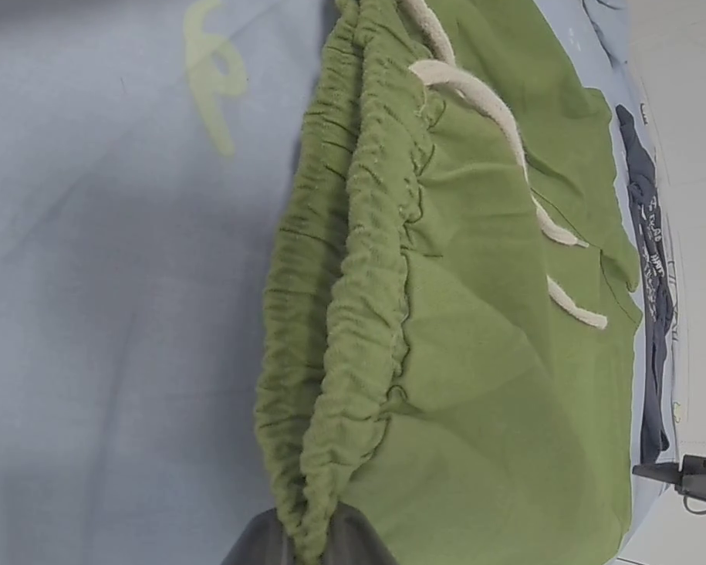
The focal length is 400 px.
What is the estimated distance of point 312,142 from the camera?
112 mm

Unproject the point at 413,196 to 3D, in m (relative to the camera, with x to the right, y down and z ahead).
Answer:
(0.018, -0.025, 0.117)

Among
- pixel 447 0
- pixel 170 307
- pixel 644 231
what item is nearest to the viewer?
pixel 170 307

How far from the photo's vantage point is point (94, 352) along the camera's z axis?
3.10 inches

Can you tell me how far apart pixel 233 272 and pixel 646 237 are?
798 mm

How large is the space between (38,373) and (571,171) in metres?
0.274

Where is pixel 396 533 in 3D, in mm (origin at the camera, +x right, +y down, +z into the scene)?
(15, 74, 106)

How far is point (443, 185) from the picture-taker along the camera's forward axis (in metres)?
0.129

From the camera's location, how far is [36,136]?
7.4 centimetres

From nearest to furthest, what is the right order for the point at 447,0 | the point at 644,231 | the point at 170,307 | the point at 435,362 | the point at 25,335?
1. the point at 25,335
2. the point at 170,307
3. the point at 435,362
4. the point at 447,0
5. the point at 644,231

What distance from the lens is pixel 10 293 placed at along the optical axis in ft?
0.222

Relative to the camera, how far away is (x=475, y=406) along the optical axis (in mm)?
124

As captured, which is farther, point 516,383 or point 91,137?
point 516,383

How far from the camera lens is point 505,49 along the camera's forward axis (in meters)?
0.194

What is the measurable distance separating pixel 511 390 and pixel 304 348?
0.080 metres

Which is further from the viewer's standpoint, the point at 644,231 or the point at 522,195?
the point at 644,231

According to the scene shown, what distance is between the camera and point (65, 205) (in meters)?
0.078

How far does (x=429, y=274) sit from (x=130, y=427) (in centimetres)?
9.1

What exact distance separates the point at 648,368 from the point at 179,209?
2.127 feet

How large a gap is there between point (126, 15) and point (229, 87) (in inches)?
1.51

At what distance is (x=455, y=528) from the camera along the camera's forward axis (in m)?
0.118

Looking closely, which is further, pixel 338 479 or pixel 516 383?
pixel 516 383

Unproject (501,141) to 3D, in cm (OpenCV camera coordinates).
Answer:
(5.5, -5.2, 14.0)
